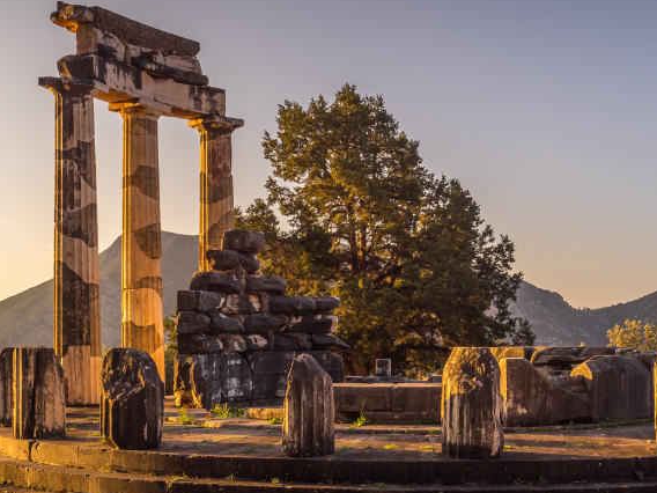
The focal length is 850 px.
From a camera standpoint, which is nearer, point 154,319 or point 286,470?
point 286,470

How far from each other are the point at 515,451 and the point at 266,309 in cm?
1119

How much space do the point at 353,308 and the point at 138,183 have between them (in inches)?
387

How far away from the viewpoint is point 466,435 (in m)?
8.90

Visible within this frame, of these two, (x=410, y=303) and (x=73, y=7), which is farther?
(x=410, y=303)

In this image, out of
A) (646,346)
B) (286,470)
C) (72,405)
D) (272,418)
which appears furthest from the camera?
(646,346)

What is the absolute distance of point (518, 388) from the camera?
11899mm

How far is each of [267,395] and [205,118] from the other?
26.1 ft

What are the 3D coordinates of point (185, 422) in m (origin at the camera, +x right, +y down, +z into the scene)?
(-2.31, 2.86, 13.93)

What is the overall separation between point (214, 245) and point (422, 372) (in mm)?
12420

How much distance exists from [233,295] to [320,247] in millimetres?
12661

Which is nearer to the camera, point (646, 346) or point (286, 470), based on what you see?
point (286, 470)

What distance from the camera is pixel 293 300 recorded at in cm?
2042

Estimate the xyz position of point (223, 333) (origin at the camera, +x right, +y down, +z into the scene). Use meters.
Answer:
(-2.21, 1.86, 18.26)

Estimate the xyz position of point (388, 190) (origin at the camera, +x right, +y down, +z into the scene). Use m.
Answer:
(2.21, -2.07, 31.49)

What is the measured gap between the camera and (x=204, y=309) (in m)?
17.9

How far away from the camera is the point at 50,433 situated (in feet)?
37.9

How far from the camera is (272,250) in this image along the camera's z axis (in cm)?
3178

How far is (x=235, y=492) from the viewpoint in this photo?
8920 mm

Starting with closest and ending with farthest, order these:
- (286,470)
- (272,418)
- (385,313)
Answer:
(286,470) → (272,418) → (385,313)

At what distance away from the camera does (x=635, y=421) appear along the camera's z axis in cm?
1269

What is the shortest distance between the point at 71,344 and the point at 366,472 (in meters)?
11.5

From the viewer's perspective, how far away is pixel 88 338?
18.9 meters
